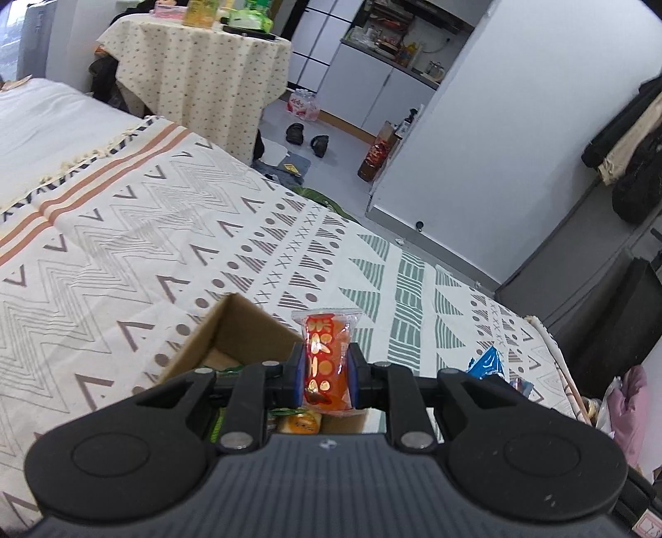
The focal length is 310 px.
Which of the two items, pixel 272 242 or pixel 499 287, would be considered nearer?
pixel 272 242

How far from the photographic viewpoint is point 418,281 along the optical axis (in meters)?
0.575

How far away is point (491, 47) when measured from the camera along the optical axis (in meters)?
0.919

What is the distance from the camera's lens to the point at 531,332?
61.3 cm

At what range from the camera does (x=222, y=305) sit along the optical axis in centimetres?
24.6

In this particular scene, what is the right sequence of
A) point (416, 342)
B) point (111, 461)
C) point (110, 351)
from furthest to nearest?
1. point (416, 342)
2. point (110, 351)
3. point (111, 461)

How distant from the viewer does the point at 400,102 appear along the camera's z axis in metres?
2.179

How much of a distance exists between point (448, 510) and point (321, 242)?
50.4 cm

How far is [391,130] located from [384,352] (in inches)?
71.80

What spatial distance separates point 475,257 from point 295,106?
5.779 ft

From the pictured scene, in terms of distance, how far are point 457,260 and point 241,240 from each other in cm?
141.0

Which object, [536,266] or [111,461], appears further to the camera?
[536,266]

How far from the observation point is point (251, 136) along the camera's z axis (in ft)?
2.710

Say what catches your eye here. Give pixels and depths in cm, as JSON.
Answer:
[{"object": "patterned bedspread", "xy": [166, 232], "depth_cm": 40.6}, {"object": "open cardboard box", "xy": [232, 331], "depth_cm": 27.7}, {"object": "orange-wrapped snack", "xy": [300, 423], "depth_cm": 26.4}, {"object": "red snack packet", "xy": [329, 360], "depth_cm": 12.6}]

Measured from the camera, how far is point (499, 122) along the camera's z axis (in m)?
1.128

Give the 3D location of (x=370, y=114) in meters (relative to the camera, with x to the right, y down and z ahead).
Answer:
(0.364, -1.360, 2.311)

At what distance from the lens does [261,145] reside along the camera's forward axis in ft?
5.124

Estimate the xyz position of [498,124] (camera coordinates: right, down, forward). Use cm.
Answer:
(79.6, -70.2, 113.8)
